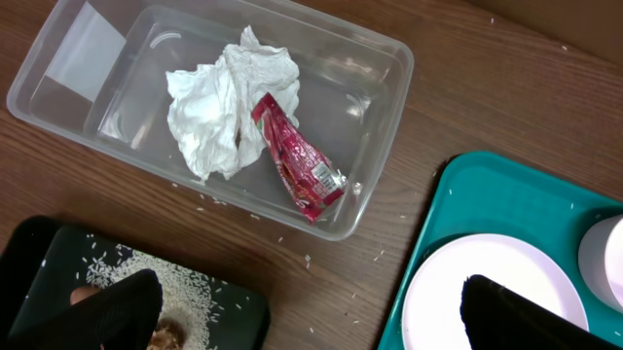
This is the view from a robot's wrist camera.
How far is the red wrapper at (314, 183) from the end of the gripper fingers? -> 0.249 metres
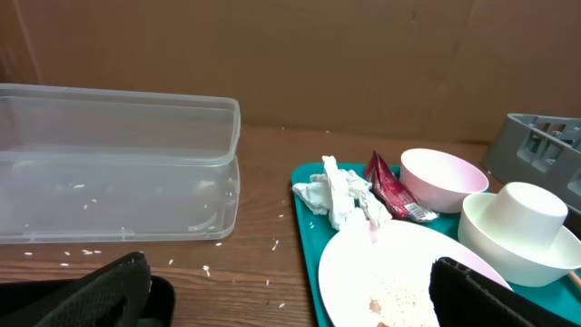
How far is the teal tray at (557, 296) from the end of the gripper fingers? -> 0.368 metres
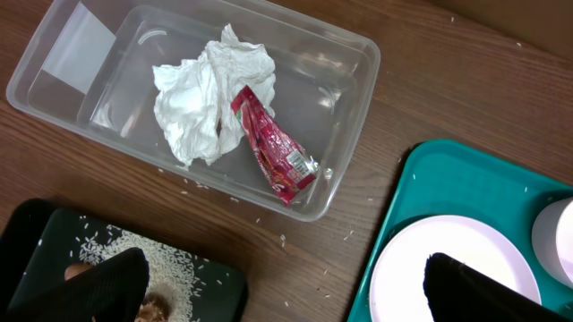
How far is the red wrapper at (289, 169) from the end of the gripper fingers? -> 0.250 metres
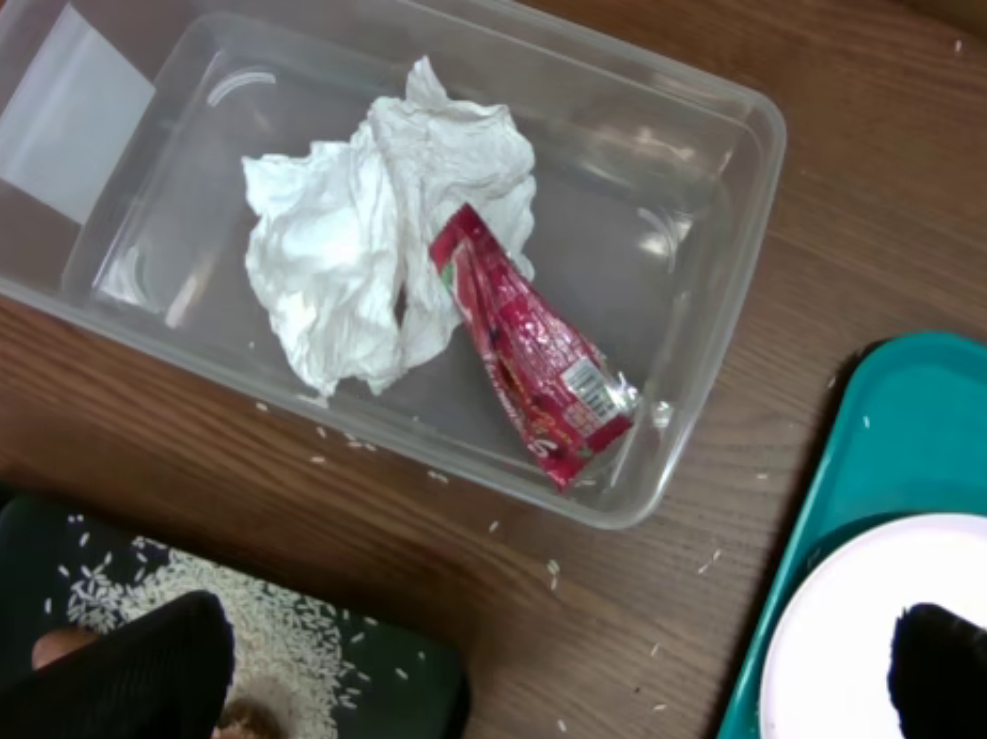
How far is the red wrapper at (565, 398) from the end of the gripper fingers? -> 0.250 metres
